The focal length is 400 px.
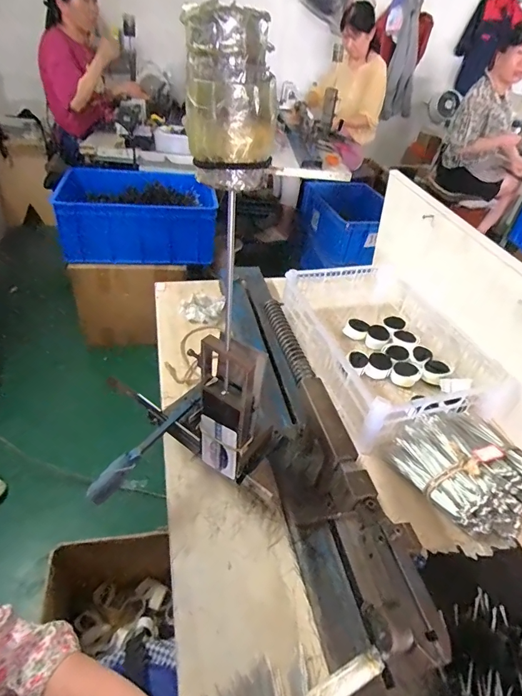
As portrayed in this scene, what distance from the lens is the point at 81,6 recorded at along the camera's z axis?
134.2cm

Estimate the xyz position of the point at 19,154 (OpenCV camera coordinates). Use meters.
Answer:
(-1.291, -1.037, 2.117)

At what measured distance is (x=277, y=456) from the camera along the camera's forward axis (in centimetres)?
59.7

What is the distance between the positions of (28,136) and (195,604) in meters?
2.454

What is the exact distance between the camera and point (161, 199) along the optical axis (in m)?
1.582

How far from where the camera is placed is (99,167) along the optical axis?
1.697m

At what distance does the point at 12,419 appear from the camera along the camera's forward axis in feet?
4.721

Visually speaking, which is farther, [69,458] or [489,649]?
[69,458]

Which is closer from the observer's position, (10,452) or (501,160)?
(10,452)

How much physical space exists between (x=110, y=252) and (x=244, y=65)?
4.855ft

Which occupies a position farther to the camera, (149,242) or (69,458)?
(149,242)

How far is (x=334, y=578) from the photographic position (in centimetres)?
47.8

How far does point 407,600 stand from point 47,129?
2.550 meters

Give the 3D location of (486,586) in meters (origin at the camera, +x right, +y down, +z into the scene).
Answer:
(0.282, 0.298, 0.503)

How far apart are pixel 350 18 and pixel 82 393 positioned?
2.081 m

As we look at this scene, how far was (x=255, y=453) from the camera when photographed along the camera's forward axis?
1.796 feet

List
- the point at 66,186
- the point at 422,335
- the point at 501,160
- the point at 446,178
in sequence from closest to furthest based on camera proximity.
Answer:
the point at 422,335, the point at 66,186, the point at 501,160, the point at 446,178

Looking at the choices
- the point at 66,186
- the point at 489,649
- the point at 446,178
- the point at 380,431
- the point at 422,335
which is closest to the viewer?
the point at 489,649

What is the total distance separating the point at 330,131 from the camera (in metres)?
1.951

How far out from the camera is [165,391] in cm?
72.5

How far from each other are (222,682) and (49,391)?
133.5 cm

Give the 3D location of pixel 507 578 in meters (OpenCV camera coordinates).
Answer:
(0.318, 0.296, 0.519)

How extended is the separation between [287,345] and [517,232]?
2.233 metres
